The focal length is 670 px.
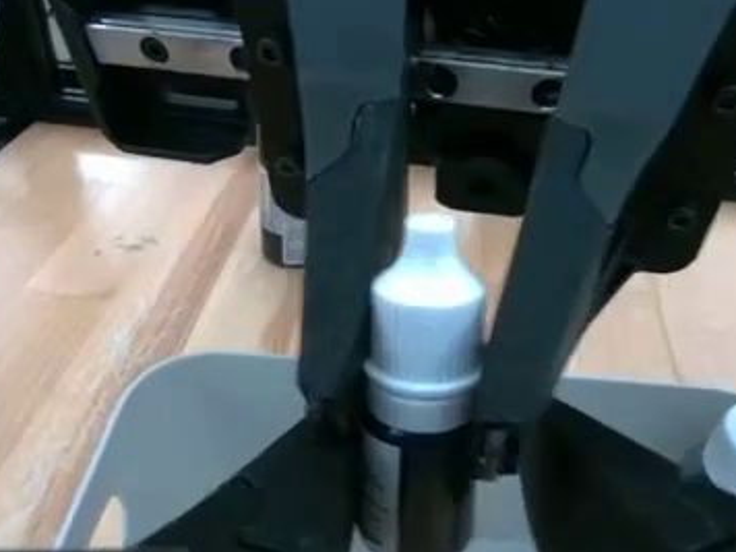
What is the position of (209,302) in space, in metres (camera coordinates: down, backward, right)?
(0.014, -0.340, -0.080)

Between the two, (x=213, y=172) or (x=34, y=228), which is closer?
(x=34, y=228)

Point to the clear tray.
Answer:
(174, 445)

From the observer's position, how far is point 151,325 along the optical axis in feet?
1.062

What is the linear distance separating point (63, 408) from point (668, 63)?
267mm

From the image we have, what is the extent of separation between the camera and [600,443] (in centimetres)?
8.2

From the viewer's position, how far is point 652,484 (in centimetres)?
7.0

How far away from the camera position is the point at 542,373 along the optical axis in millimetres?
83

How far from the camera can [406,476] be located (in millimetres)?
87

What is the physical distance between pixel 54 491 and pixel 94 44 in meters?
0.175

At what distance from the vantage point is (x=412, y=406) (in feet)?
0.279

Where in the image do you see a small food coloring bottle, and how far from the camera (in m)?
(422, 412), 0.085 m

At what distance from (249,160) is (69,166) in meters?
0.117

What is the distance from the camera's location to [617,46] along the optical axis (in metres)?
0.094

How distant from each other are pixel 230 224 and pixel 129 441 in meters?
0.226

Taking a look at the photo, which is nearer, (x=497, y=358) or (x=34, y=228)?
(x=497, y=358)

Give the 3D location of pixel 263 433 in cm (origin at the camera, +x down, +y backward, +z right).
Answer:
(5.2, -21.8, -3.4)

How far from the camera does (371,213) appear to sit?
0.093 metres

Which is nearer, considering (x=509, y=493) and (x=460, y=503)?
(x=460, y=503)
